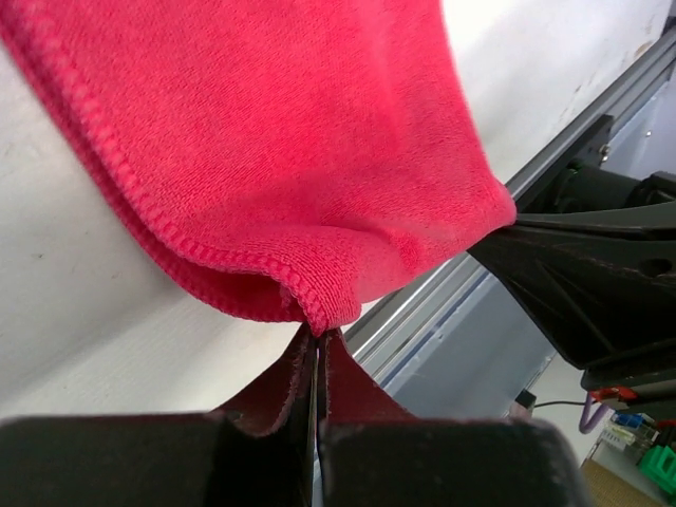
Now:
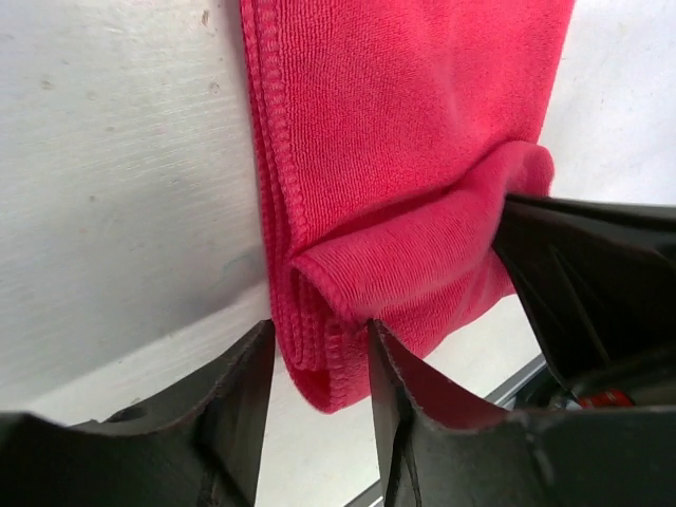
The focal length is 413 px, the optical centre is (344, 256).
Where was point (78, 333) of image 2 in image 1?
out of view
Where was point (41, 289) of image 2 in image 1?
out of view
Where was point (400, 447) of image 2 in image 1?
on the gripper
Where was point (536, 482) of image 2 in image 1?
on the gripper
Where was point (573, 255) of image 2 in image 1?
moved
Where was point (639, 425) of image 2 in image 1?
on the gripper
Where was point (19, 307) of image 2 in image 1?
out of view
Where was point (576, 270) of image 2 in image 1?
moved
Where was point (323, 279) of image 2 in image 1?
moved
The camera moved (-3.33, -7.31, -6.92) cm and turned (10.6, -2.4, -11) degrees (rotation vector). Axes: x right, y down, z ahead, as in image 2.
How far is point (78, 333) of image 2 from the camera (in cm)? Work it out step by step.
In image 1: out of view, so can't triangulate
Depth ≈ 13.1 cm
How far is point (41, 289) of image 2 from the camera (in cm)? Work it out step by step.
In image 1: out of view, so can't triangulate
Depth ≈ 12.0 cm
